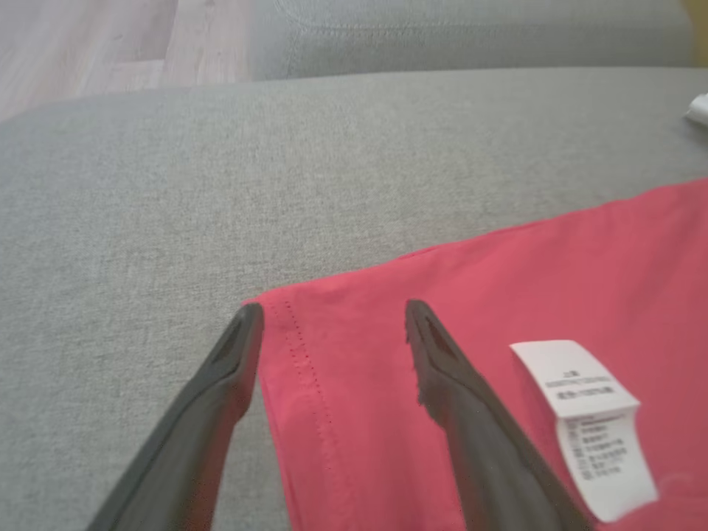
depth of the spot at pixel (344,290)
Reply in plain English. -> Its depth is about 5.7 in.
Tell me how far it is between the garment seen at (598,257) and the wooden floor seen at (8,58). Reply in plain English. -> About 54.9 in.
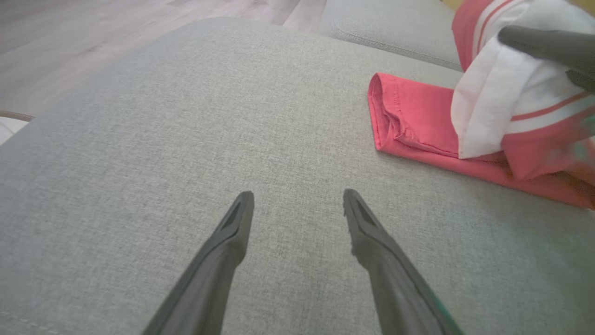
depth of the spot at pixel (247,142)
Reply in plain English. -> Its depth is about 7.1 in.
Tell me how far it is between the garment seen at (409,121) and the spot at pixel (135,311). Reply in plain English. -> About 9.1 in.
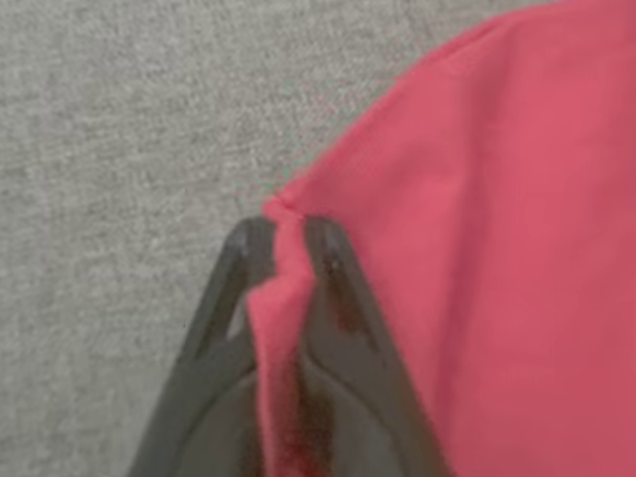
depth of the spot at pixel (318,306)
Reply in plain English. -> Its depth is about 3.5 in.
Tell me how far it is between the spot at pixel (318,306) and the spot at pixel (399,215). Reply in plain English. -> About 1.0 in.
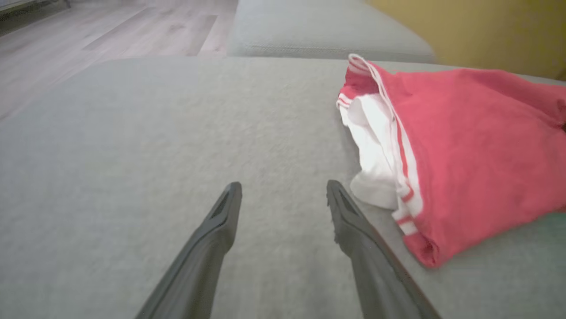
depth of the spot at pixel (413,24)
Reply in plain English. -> Its depth is about 27.3 in.
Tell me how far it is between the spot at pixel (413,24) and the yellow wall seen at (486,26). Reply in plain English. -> About 10.4 in.
